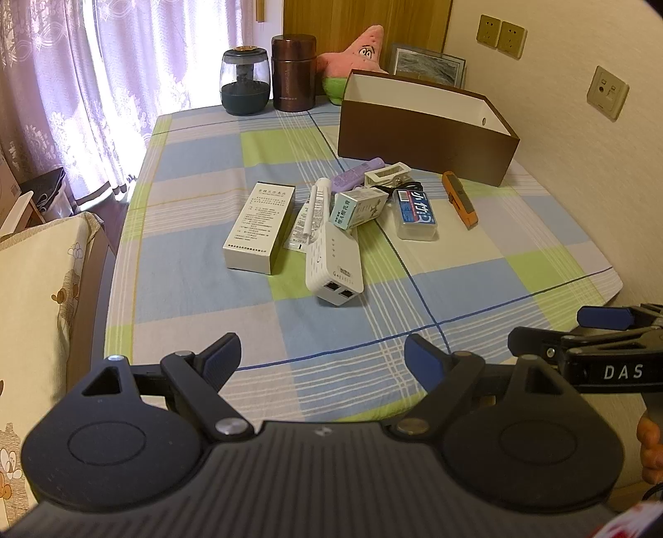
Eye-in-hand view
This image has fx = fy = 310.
Is the gap between the camera and the brown canister at pixel column 293, row 73 smaller than 1.5 m? Return a boolean. Answer: true
Please compare the spot at column 247, row 152 and the green-and-white ointment box at pixel column 359, row 209 and say which is nearer to the camera. Answer: the green-and-white ointment box at pixel column 359, row 209
Estimate the distance that separates the white router at pixel column 334, row 265 and the spot at column 516, row 187. [m] Answer: about 0.494 m
